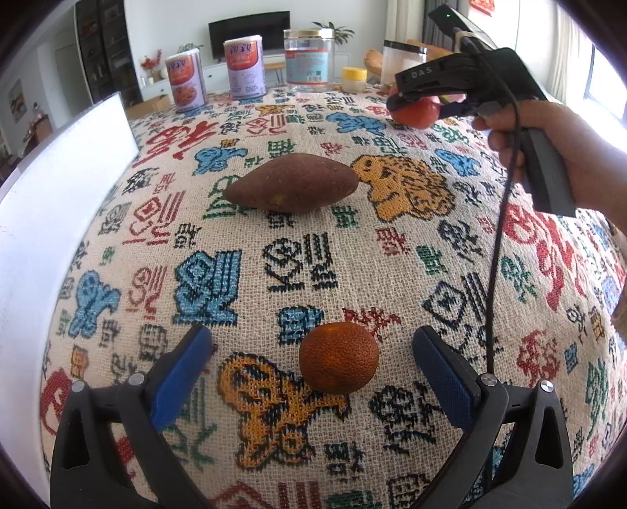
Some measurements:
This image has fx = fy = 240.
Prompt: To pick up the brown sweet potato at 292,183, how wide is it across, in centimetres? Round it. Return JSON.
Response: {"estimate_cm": 4}

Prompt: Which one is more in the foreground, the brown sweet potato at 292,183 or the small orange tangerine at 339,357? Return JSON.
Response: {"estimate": "small orange tangerine"}

